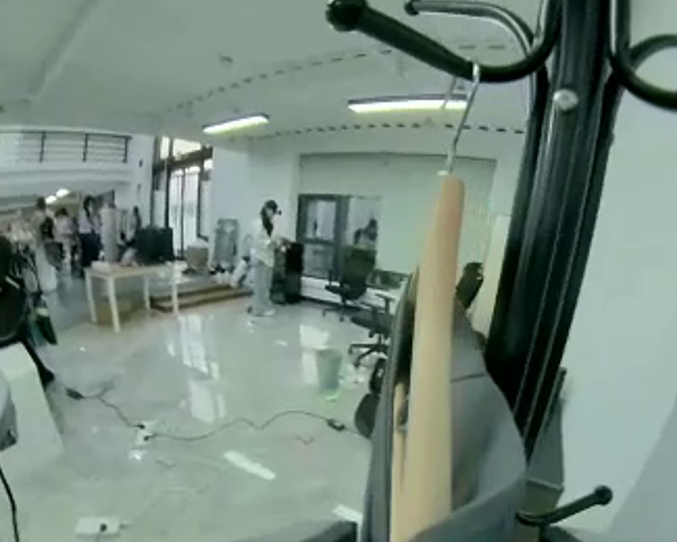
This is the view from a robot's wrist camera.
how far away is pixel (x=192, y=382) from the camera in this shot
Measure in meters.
2.54 m
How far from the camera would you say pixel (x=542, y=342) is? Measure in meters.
0.15 m
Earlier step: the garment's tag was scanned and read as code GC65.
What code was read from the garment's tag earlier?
The code read from the tag was GC65.
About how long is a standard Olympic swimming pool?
A standard Olympic swimming pool is 50 metres long.
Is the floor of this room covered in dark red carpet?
No, it's a shiny pale floor.
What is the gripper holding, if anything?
No gripper is clearly visible.
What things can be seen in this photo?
There is a black coat rack, a wooden hanger with a grey garment, office chairs, a table, cables on the floor, ceiling lights and some people.
